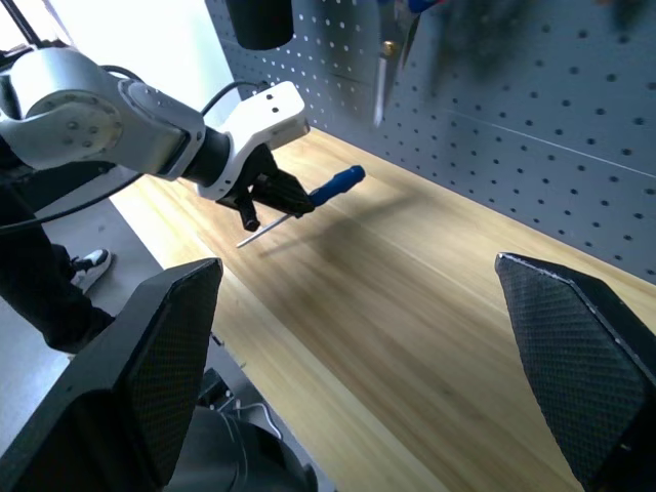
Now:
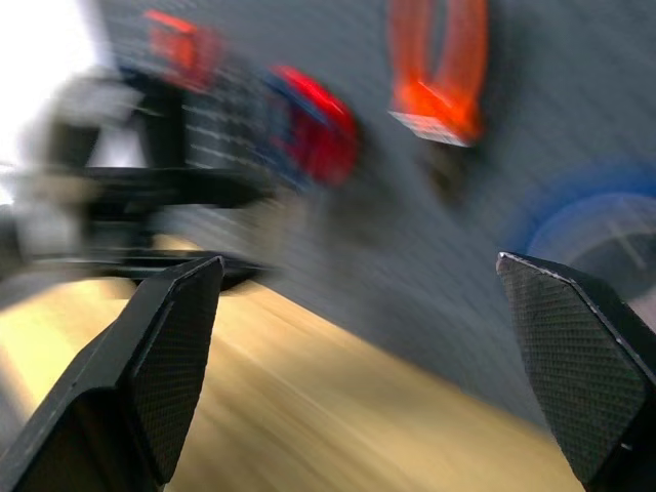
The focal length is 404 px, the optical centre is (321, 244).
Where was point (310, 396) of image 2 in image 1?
[411, 248]
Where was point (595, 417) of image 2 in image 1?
on the gripper
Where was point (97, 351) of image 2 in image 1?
on the gripper
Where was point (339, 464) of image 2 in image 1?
[445, 310]
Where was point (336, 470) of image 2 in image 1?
[442, 316]
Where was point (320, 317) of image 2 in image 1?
[416, 172]
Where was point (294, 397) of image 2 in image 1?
[395, 249]
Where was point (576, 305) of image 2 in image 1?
on the gripper
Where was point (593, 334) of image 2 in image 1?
on the gripper
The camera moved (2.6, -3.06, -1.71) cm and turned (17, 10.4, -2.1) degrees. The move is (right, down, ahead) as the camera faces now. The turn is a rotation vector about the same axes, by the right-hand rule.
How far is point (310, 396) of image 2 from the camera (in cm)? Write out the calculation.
Match in image 1: (411, 248)
Lens distortion: small
Without the rotation = (411, 248) rotated by (-17, -10.4, 2.1) degrees = (336, 373)
Disparity in x = 336 - 310 = 26 px
Pixels from centre = 336 - 321 = 15 px
Depth = (focal length * move right - pixels from centre * move ahead) / disparity = (404 * 2.6 - 15 * (-1.71)) / 26 = (1050.4 - (-25.65)) / 26 = 1076.05 / 26 = 41.4 cm
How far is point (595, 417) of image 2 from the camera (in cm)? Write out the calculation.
Match in image 1: it moves with the camera, so can't triangulate
Depth by eye ~ 6.8 cm
